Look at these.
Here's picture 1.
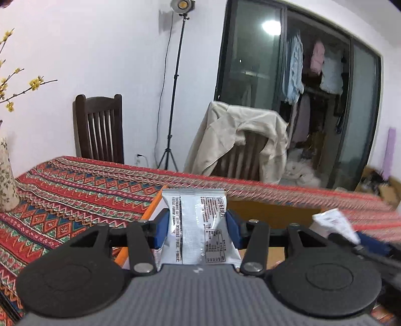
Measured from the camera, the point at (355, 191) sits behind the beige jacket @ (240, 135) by 83 cm.
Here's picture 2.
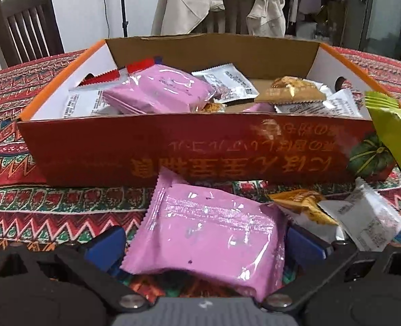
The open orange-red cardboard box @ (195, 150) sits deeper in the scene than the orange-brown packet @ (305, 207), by 3 cm.
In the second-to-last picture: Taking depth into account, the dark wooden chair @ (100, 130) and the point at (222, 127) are 67 cm apart.
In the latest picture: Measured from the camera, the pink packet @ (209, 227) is 15 cm away.
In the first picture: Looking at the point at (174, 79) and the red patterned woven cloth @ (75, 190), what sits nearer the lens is the red patterned woven cloth @ (75, 190).
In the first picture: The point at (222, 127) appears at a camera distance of 106 cm.
